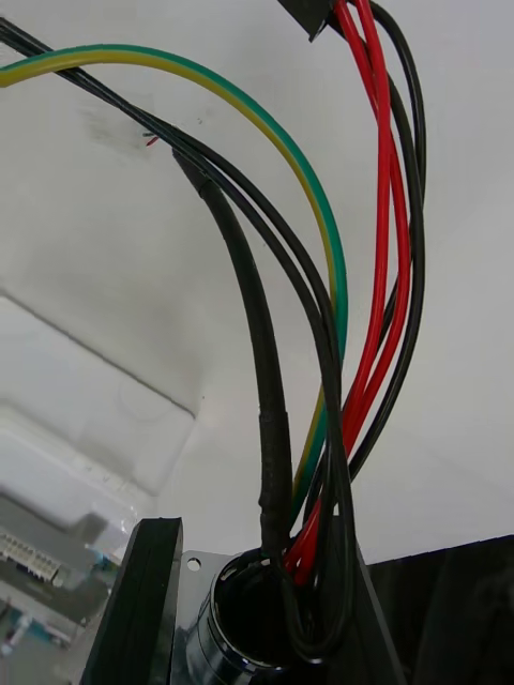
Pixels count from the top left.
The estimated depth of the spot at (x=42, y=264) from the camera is 31.7cm.
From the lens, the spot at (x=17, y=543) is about 29.0cm away.
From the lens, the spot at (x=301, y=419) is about 31.2cm away.
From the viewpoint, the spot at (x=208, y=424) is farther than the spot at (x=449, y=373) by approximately 12.9cm.
